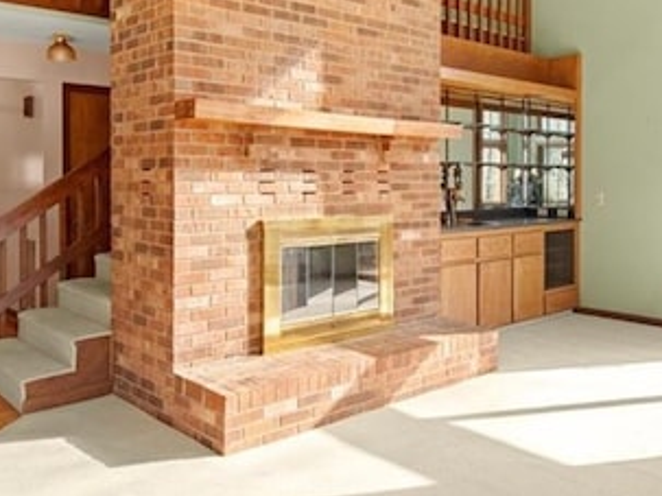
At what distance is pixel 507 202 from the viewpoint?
22.0 feet

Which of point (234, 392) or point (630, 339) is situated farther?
point (630, 339)

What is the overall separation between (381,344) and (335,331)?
0.28 m

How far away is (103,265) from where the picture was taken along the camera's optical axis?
17.5ft

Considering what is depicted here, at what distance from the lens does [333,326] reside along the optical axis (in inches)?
170

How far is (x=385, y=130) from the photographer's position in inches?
171

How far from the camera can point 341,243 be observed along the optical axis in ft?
14.3

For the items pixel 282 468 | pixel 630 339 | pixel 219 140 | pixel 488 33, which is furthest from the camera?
pixel 488 33

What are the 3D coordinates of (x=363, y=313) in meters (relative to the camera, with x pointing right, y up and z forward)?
(0.21, -0.40, 4.49)

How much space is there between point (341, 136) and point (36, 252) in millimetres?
3984

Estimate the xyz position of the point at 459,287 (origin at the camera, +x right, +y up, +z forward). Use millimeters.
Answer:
(1035, -314, 5765)

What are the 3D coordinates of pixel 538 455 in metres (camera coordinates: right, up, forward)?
(0.95, -0.95, 3.27)

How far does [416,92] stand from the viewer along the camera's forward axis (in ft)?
15.8

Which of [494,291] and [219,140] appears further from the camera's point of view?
[494,291]

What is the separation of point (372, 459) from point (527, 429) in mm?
861

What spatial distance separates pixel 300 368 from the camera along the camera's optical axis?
3787 mm

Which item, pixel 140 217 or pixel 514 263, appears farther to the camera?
pixel 514 263

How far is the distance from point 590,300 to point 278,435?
418 cm

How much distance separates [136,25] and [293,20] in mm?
838

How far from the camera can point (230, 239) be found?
12.8 feet

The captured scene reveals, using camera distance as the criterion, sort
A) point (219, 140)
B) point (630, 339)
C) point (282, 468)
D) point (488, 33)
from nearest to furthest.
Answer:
point (282, 468) → point (219, 140) → point (630, 339) → point (488, 33)

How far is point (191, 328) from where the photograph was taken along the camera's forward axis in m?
3.78

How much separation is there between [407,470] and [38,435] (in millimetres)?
1807
